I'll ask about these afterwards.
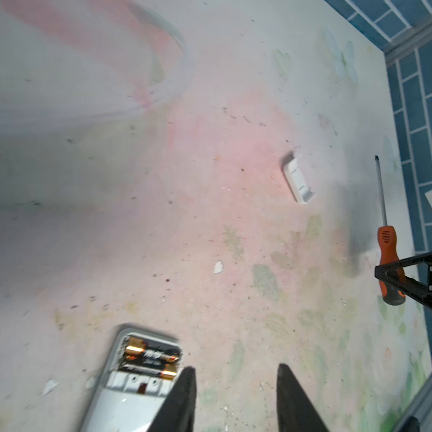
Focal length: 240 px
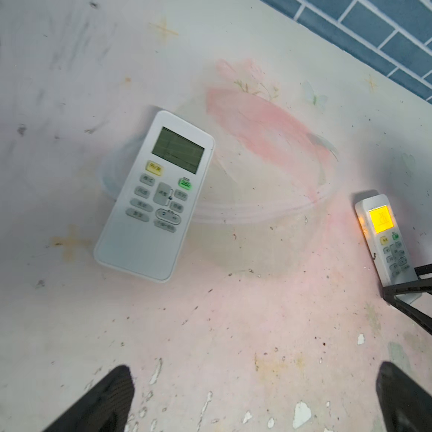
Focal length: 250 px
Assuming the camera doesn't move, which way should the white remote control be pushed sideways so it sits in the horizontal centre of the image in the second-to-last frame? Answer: right
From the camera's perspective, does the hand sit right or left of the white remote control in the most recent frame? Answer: right
